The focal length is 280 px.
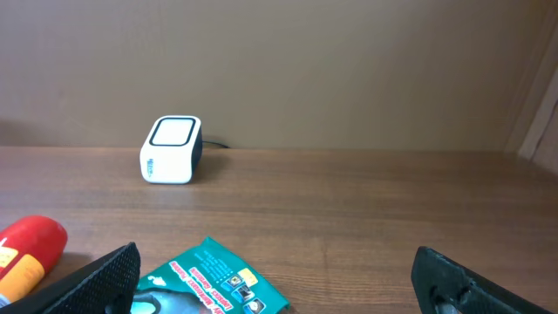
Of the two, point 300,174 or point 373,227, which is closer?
point 373,227

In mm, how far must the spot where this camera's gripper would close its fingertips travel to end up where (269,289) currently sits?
208

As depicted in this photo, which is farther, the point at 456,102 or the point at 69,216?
the point at 456,102

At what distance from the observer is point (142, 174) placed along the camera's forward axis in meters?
0.490

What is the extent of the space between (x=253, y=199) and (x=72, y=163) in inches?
15.47

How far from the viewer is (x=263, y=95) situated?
593 mm

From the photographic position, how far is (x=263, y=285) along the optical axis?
0.926 feet

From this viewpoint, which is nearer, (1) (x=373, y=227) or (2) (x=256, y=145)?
(1) (x=373, y=227)

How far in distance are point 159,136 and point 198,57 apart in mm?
178

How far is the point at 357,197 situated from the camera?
0.463m

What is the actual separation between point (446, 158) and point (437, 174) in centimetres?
9.3

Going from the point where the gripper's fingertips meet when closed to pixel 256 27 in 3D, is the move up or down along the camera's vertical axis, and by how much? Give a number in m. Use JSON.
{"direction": "up", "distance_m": 0.280}

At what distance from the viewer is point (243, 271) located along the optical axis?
0.297 meters

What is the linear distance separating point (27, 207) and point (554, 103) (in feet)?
3.237

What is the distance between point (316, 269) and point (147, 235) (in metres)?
0.227

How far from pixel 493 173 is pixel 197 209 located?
1.833ft

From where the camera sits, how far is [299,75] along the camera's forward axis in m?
0.574

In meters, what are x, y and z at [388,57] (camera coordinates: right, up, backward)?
(0.222, 0.196, -0.557)

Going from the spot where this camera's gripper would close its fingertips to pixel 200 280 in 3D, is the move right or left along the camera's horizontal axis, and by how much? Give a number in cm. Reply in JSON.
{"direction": "left", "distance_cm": 7.7}

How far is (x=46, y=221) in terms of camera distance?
31.7 centimetres

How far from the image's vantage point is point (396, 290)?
0.303 m

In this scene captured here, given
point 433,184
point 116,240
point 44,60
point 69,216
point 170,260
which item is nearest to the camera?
point 170,260

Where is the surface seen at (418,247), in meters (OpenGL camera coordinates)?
(0.182, -0.118, -0.362)

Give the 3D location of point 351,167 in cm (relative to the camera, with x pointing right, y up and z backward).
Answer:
(14.9, -2.4, -56.0)

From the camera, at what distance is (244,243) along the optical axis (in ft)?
1.200

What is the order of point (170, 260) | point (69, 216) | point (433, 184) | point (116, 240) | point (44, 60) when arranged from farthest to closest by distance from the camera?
1. point (44, 60)
2. point (433, 184)
3. point (69, 216)
4. point (116, 240)
5. point (170, 260)

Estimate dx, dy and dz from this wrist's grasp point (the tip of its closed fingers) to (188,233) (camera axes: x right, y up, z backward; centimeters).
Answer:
(-11.9, -7.0, -28.8)
